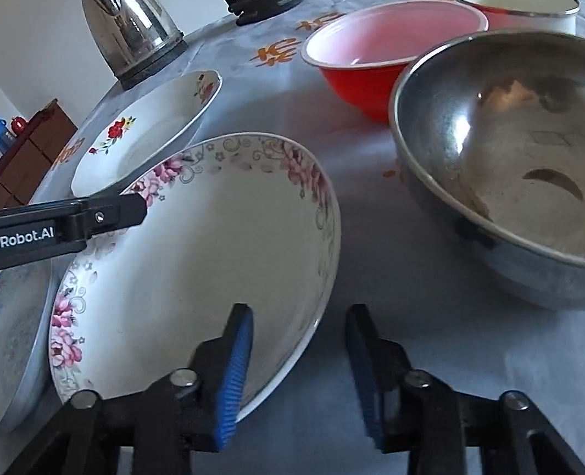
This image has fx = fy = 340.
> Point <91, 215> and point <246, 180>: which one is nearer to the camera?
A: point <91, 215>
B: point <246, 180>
A: point <91, 215>
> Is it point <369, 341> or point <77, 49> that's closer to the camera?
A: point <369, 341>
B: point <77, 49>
A: point <369, 341>
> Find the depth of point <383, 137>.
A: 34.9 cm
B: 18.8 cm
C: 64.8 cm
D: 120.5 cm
B: 18.8 cm
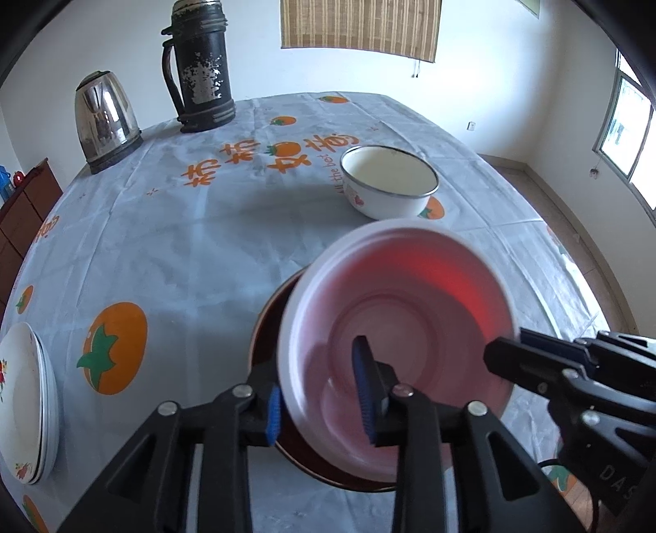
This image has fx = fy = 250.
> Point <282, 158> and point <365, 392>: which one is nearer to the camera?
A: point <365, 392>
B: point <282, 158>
A: point <365, 392>
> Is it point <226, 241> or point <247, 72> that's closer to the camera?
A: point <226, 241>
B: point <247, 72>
A: point <226, 241>
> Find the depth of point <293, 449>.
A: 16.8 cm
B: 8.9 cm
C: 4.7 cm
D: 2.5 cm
B: 8.9 cm
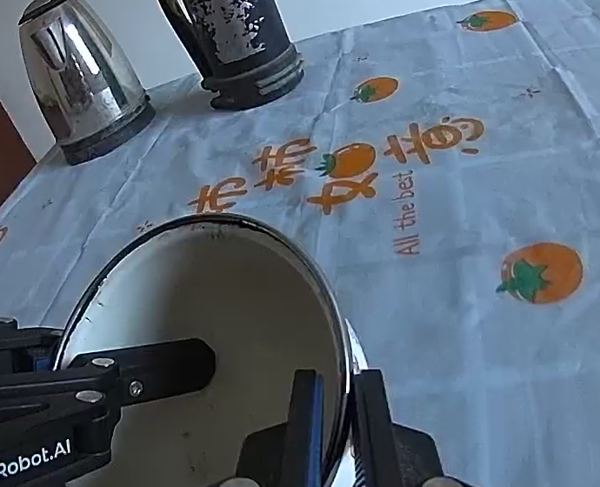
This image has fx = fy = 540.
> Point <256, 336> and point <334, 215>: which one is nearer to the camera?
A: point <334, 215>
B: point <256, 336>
B: point <256, 336>
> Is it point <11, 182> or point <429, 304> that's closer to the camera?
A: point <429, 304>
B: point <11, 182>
A: point <429, 304>
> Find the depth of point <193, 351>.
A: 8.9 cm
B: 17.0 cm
B: 17.0 cm
